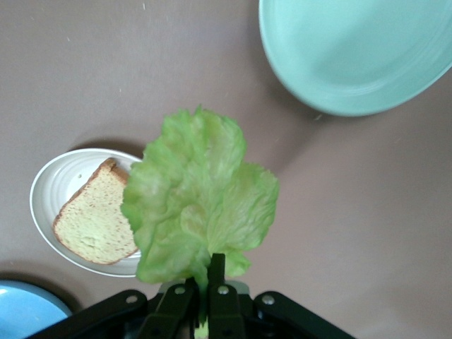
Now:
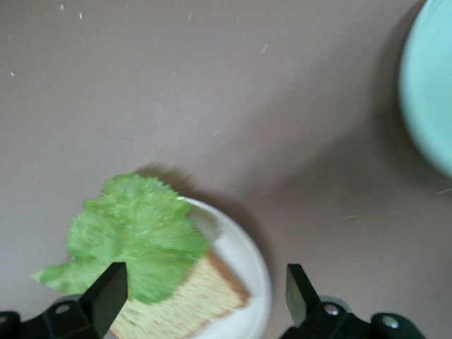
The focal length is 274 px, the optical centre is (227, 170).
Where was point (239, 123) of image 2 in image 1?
[139, 77]
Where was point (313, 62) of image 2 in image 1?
[190, 12]
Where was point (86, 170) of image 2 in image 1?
[20, 133]
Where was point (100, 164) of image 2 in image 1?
[30, 127]
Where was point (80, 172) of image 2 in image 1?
[15, 136]
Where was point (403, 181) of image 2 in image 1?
[284, 112]
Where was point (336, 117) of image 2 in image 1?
[220, 62]
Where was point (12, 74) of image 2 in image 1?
out of view
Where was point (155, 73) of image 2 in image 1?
[51, 38]
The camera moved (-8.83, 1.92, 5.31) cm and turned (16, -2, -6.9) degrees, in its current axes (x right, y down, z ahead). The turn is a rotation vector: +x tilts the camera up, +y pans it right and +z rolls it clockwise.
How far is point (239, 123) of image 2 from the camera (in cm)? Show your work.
In image 1: (139, 77)
Lens distortion: small
Corrected for the turn = (139, 77) rotated by (-16, 2, 6.9) degrees = (161, 149)
Disparity in x = 161 - 239 = -78 px
Pixels from centre = 161 - 227 = -66 px
Depth = (focal length × move right - pixels from centre × move ahead) / disparity = (274 × (-8.83) - (-66) × 5.31) / (-78) = (-2419.42 - (-350.46)) / (-78) = -2068.96 / (-78) = 26.5 cm
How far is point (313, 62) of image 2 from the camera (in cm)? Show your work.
In image 1: (190, 12)
Lens distortion: small
Corrected for the turn = (190, 12) rotated by (-16, 2, 6.9) degrees = (216, 100)
Disparity in x = 216 - 313 = -97 px
Pixels from centre = 216 - 227 = -11 px
Depth = (focal length × move right - pixels from centre × move ahead) / disparity = (274 × (-8.83) - (-11) × 5.31) / (-97) = (-2419.42 - (-58.41)) / (-97) = -2361.01 / (-97) = 24.3 cm
